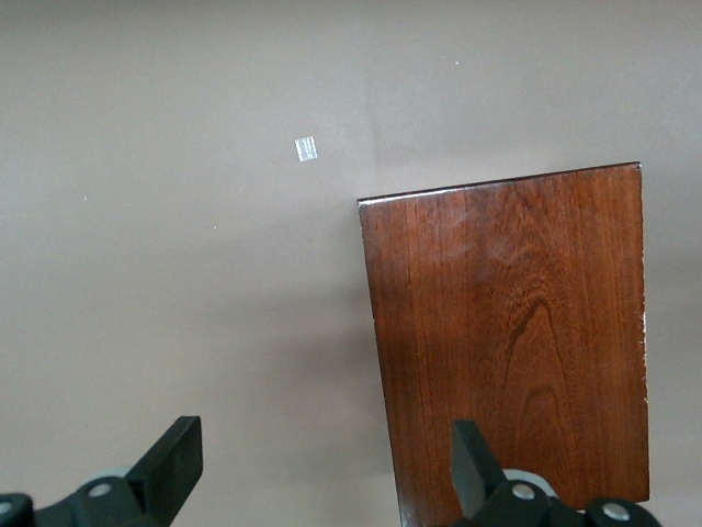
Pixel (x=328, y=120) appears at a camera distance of 57 centimetres.
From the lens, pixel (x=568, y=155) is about 58 centimetres away.
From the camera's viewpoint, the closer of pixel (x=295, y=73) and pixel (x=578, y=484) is pixel (x=578, y=484).
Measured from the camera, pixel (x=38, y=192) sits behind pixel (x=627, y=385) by 17 centimetres.
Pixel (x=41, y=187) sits 58 centimetres from the camera.
